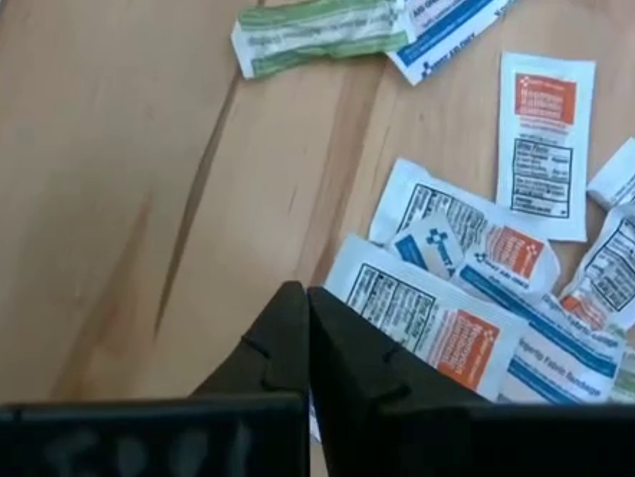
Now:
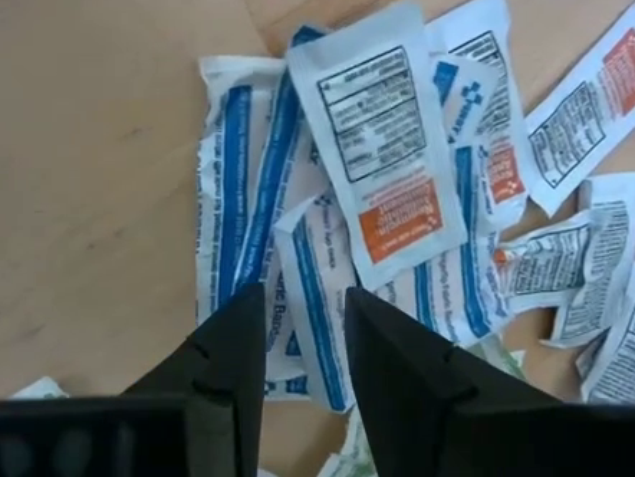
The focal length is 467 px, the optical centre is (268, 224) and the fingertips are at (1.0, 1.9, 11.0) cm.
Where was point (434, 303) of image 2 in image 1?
[549, 378]
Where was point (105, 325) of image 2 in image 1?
out of view
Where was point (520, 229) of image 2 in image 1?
[568, 271]
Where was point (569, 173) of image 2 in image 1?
[570, 196]
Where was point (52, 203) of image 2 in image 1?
out of view
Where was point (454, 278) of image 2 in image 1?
[548, 348]
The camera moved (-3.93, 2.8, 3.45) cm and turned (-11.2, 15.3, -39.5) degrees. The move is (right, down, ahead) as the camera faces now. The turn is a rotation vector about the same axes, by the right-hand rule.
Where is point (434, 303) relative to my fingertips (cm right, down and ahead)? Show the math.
Match in image 1: (549, 378)
Lens distortion: small
With the camera's turn undone = (549, 378) rotated by (11.2, -15.3, 39.5) degrees = (290, 363)
Shift in x = 290 - 434 = -144 px
Pixels from centre = 290 - 268 = 22 px
Depth = (focal length * move right - pixels from centre * move ahead) / shift = (467 * (-3.93) - 22 * 3.45) / (-144) = (-1835.31 - 75.9) / (-144) = -1911.21 / (-144) = 13.3 cm
Right of the camera = (x - centre x) * depth / focal length = (434 - 268) * 13.3 / 467 = 4.7 cm
Down from the camera = (y - centre y) * depth / focal length = (303 - 224) * 13.3 / 467 = 2.2 cm
From the fingertips = (right, down, depth) - fingertips = (4.7, 2.2, 13.3) - (1.0, 1.9, 11.0) = (3.7, 0.3, 2.3) cm
If I closed now, would that point be between the fingertips? no
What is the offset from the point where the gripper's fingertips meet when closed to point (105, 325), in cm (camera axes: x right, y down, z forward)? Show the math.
Match in image 1: out of view, so can't triangulate
Depth ≈ 10.5 cm
Right of the camera = (x - centre x) * depth / focal length = (105 - 268) * 10.5 / 467 = -3.7 cm
Down from the camera = (y - centre y) * depth / focal length = (325 - 224) * 10.5 / 467 = 2.3 cm
From the fingertips = (right, down, depth) - fingertips = (-3.7, 2.3, 10.5) - (1.0, 1.9, 11.0) = (-4.7, 0.4, -0.5) cm
If I closed now, would that point be between the fingertips? maybe
